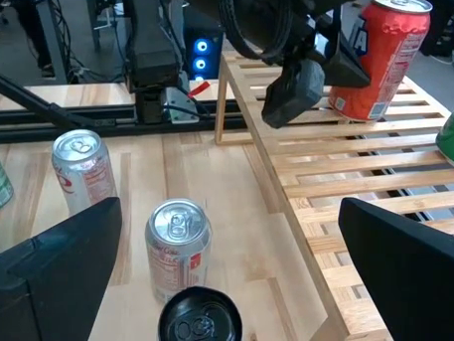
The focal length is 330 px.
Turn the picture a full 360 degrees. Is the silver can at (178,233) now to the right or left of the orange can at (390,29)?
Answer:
left
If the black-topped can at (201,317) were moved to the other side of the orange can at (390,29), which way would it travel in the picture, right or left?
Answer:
right
